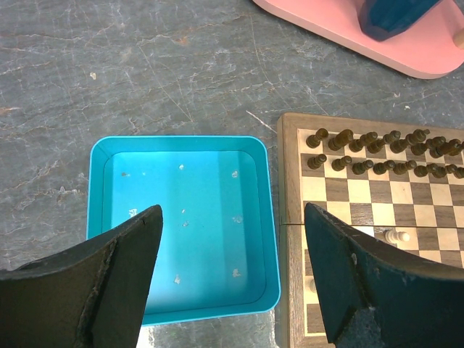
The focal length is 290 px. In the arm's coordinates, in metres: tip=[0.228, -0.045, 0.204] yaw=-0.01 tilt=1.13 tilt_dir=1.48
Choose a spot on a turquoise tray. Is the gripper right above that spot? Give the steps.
Turquoise tray: at (216, 268)
Where the gripper would land: (206, 233)
Gap right in the image ≈ 0.011 m
Gap up in the image ≈ -0.040 m
Image right, in the arm's axes = (cos(yaw), sin(yaw)) = (cos(-0.01), sin(-0.01)) = (1.000, -0.010)
Image up, in the arm's axes = (-sin(yaw), cos(yaw)) = (0.010, 1.000)
Move = gap right · image right + gap up · image up = 0.011 · (1.000, -0.010) + (-0.040) · (0.010, 1.000) = (0.011, -0.040) m
Goal = tip + move = (0.228, -0.045) + (0.011, -0.040) = (0.239, -0.085) m
Distance to move = √(0.011² + (-0.040)²) = 0.041 m
Lined up (within 0.02 m)? 0.041 ≥ 0.02, so no
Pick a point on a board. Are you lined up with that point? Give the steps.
Board: at (423, 206)
Where the gripper would land: (206, 233)
Gap right in the image ≈ 0.280 m
Gap up in the image ≈ 0.032 m
Image right, in the arm's axes = (cos(yaw), sin(yaw)) = (cos(-0.01), sin(-0.01)) = (1.000, -0.010)
Image up, in the arm's axes = (-sin(yaw), cos(yaw)) = (0.010, 1.000)
Move = gap right · image right + gap up · image up = 0.280 · (1.000, -0.010) + 0.032 · (0.010, 1.000) = (0.280, 0.029) m
Goal = tip + move = (0.228, -0.045) + (0.280, 0.029) = (0.508, -0.016) m
Distance to move = √(0.280² + 0.029²) = 0.281 m
Lined up (within 0.02 m)? 0.281 ≥ 0.02, so no
